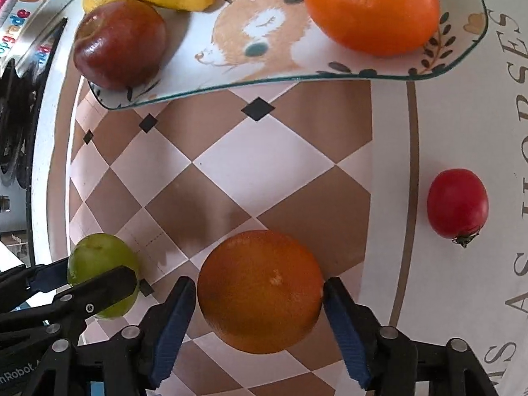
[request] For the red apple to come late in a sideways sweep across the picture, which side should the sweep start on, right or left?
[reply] right
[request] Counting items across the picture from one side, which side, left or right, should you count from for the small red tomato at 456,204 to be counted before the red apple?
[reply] right
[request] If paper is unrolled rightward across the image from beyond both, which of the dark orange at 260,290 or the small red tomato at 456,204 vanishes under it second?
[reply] the small red tomato
